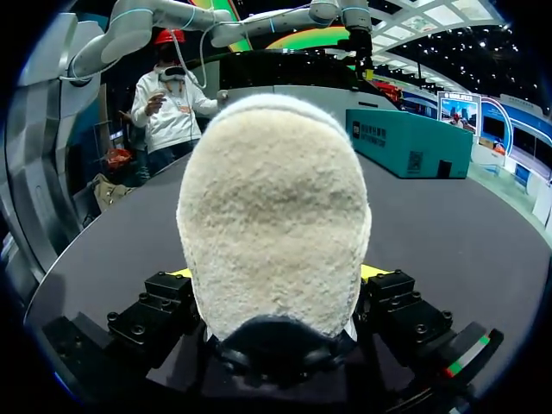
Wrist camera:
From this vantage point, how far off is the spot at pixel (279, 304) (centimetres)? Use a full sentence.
The camera is separated from the spot at pixel (279, 304) by 4.2 centimetres.

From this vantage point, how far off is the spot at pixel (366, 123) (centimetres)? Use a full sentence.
The camera is separated from the spot at pixel (366, 123) by 44.6 centimetres.

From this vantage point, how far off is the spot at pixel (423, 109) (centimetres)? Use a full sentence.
The camera is separated from the spot at pixel (423, 109) by 354.7 centimetres.

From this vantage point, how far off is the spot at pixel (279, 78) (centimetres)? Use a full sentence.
The camera is separated from the spot at pixel (279, 78) by 212.8 centimetres.

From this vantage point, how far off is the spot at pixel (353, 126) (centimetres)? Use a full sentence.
The camera is separated from the spot at pixel (353, 126) by 54.5 centimetres.

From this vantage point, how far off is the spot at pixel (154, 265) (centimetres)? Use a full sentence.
The camera is separated from the spot at pixel (154, 265) by 14.4 centimetres.

